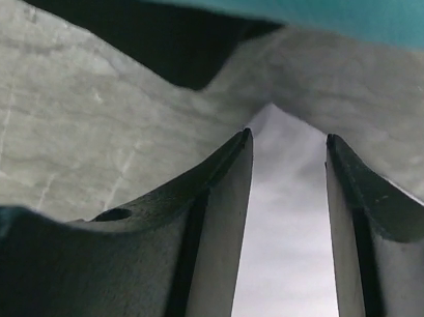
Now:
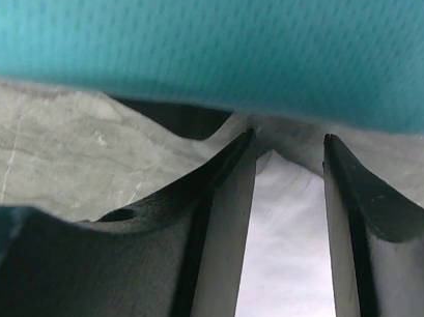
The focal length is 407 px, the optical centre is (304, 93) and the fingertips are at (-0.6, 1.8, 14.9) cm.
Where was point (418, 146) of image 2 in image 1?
[416, 97]
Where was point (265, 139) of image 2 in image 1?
[263, 92]
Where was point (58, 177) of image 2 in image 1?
[56, 137]
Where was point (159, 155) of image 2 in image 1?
[157, 112]
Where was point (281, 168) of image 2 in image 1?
[281, 123]
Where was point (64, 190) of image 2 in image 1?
[63, 150]
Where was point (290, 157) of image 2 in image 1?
[289, 109]
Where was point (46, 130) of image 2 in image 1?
[41, 87]
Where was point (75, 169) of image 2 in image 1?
[72, 128]
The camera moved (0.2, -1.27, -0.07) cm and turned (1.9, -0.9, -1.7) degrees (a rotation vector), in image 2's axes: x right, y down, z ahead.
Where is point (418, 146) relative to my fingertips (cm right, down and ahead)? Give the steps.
Same point in image 1: (416, 97)
Lens distortion: small
Corrected for the turn = (416, 97) rotated by (-1.9, 0.9, 1.7) degrees = (423, 114)
Parallax in y = 114 - 146 = -32 px
Pixels from centre = 114 - 93 = 21 px
Depth = (focal length · move down - pixels from centre · move ahead) / parallax = (407 · (-1.27) - 21 · (-0.07)) / (-32) = (-516.89 - (-1.47)) / (-32) = -515.42 / (-32) = 16.1 cm
Right of the camera = (x - centre x) · depth / focal length = (418 - 304) · 16.1 / 407 = 4.5 cm
Down from the camera = (y - centre y) · depth / focal length = (146 - 93) · 16.1 / 407 = 2.1 cm
From the fingertips = (right, down, depth) - fingertips = (4.5, 2.1, 16.1) - (-0.6, 1.8, 14.9) = (5.1, 0.3, 1.2) cm
If I closed now, would that point be between the fingertips? no
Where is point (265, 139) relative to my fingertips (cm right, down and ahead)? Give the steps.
Same point in image 1: (263, 92)
Lens distortion: small
Corrected for the turn = (263, 92) rotated by (-1.9, 0.9, 1.7) degrees = (269, 104)
Parallax in y = 104 - 139 = -35 px
Pixels from centre = 104 - 93 = 11 px
Depth = (focal length · move down - pixels from centre · move ahead) / parallax = (407 · (-1.27) - 11 · (-0.07)) / (-35) = (-516.89 - (-0.77)) / (-35) = -516.12 / (-35) = 14.7 cm
Right of the camera = (x - centre x) · depth / focal length = (265 - 304) · 14.7 / 407 = -1.4 cm
Down from the camera = (y - centre y) · depth / focal length = (139 - 93) · 14.7 / 407 = 1.7 cm
From the fingertips = (right, down, depth) - fingertips = (-1.4, 1.7, 14.7) - (-0.6, 1.8, 14.9) = (-0.8, -0.1, -0.2) cm
If I closed now, would that point be between the fingertips? yes
